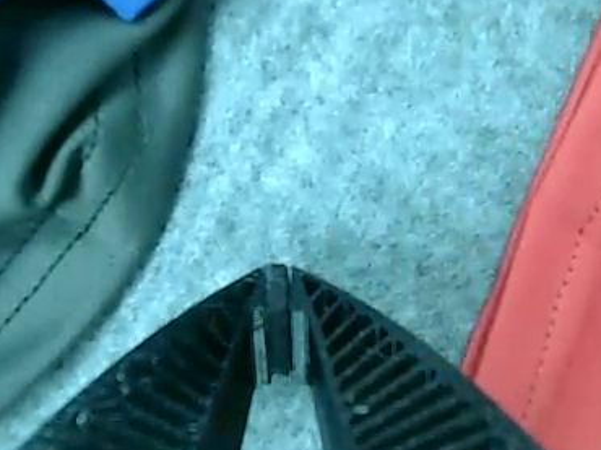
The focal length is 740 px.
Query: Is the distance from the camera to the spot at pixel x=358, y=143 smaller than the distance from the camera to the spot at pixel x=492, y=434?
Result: no
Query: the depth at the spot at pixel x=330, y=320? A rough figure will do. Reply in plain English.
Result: Close to 0.11 metres.
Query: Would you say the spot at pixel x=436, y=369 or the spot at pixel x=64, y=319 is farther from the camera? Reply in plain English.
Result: The spot at pixel x=64, y=319 sits farther back.
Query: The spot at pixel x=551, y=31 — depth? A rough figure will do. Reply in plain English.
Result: 0.13 metres or so.
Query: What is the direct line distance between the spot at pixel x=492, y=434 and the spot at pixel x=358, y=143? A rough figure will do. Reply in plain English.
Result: I get 0.06 metres.
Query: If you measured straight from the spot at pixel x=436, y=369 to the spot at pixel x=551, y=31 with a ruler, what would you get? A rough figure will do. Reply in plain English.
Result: About 0.07 metres.
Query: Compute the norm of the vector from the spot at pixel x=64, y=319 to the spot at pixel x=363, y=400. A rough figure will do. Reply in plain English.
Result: About 0.06 metres, straight-line.
